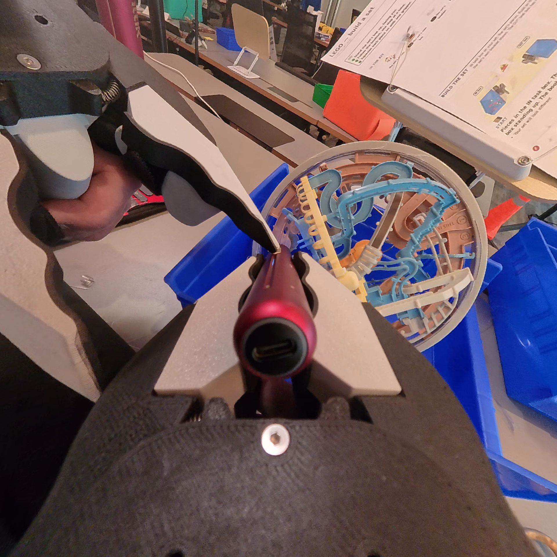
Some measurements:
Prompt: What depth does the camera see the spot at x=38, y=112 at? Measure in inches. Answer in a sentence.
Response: As far as I can tell, the spot at x=38, y=112 is 3.7 inches from the camera.

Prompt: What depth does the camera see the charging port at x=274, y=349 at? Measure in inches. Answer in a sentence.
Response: As far as I can tell, the charging port at x=274, y=349 is 2.2 inches from the camera.

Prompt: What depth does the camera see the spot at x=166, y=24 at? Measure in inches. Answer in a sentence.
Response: As far as I can tell, the spot at x=166, y=24 is 78.7 inches from the camera.

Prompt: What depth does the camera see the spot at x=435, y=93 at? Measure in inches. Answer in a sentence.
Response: As far as I can tell, the spot at x=435, y=93 is 12.1 inches from the camera.

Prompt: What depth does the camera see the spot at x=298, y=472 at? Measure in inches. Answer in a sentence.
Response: As far as I can tell, the spot at x=298, y=472 is 1.8 inches from the camera.

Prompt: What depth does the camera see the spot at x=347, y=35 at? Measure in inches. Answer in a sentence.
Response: As far as I can tell, the spot at x=347, y=35 is 14.8 inches from the camera.

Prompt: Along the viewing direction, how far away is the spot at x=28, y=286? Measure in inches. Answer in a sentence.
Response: From where the picture was taken, the spot at x=28, y=286 is about 2.7 inches away.

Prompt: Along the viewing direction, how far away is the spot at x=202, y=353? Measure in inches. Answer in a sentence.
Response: The distance from the camera to the spot at x=202, y=353 is 2.8 inches.

